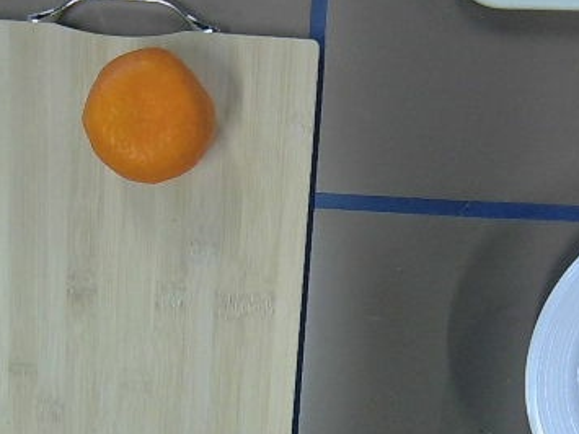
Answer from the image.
A grasp on the orange at column 147, row 119 requires a jaw opening of about 6.7 cm.
